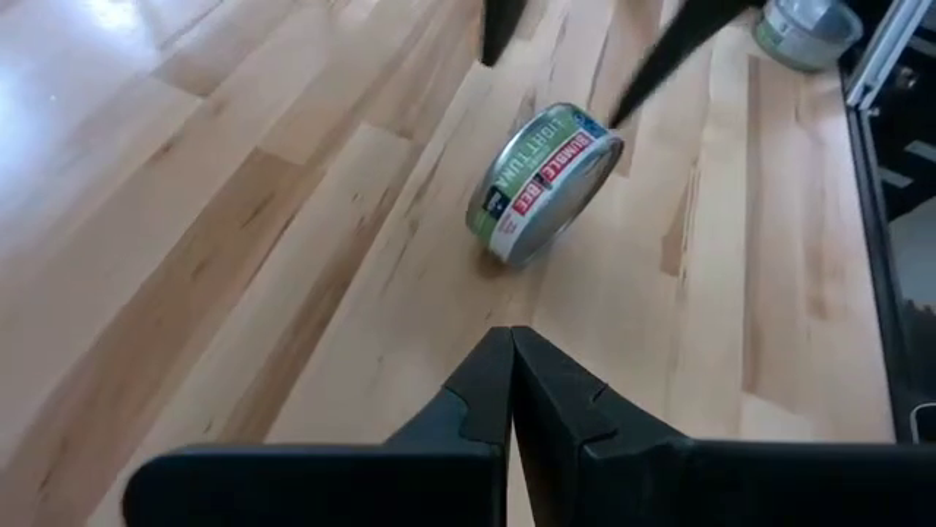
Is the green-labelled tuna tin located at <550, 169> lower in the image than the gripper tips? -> No.
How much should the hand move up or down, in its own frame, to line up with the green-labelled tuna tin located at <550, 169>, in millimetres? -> You'd move 25 millimetres up.
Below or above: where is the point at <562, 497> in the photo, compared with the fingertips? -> In the photo, the point at <562, 497> is below the fingertips.
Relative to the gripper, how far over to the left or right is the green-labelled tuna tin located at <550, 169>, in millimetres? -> 24 millimetres to the right, approximately.
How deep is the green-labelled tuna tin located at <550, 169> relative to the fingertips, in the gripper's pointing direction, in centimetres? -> 11.3 centimetres.
